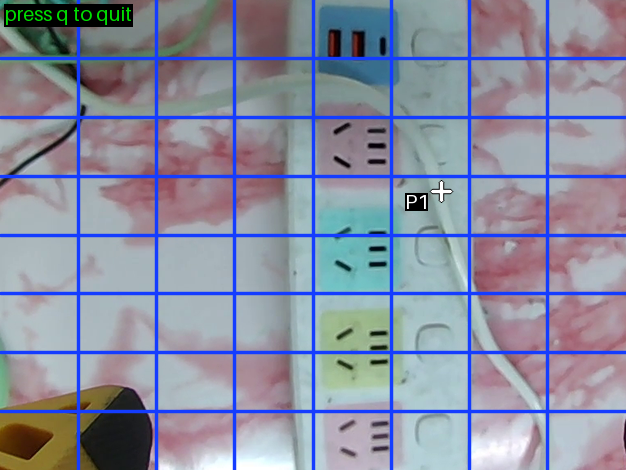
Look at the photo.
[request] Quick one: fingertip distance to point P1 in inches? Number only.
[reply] 5.3
